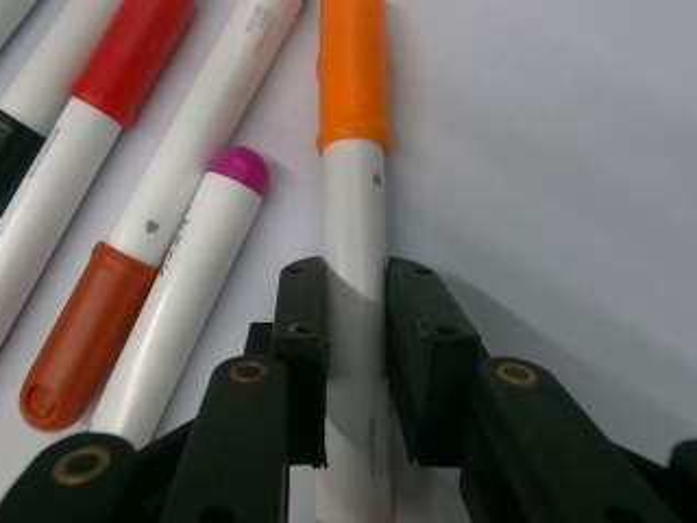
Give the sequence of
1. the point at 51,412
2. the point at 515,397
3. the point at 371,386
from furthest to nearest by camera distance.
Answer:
the point at 51,412 → the point at 371,386 → the point at 515,397

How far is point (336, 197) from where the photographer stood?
0.093 meters

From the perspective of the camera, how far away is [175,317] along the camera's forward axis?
113 millimetres

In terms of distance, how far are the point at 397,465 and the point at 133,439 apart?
0.063 meters

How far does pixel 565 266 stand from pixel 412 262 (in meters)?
0.037

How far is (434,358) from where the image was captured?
0.234 feet

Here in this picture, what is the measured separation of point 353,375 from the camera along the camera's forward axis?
3.47 inches

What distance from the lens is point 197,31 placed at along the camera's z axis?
13.5 centimetres

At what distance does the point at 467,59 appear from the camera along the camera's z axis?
0.124m

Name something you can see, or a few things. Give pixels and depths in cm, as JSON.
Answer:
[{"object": "orange-capped marker", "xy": [353, 164], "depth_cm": 9.4}, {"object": "brown-capped marker", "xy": [162, 219], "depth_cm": 11.8}, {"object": "red-capped marker", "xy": [51, 197], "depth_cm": 12.3}, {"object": "magenta-capped marker", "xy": [194, 271], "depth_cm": 11.4}]

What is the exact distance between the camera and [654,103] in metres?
0.117

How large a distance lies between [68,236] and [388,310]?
9.7 centimetres

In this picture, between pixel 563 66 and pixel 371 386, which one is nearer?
pixel 371 386

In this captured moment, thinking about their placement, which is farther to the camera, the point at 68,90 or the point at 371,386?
the point at 68,90

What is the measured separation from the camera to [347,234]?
3.62 inches

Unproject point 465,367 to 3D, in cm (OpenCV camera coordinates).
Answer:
(1.7, 1.6, 7.2)

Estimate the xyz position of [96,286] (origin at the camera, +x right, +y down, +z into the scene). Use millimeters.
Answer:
(-64, 6, 115)

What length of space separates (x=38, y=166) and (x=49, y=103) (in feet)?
0.065
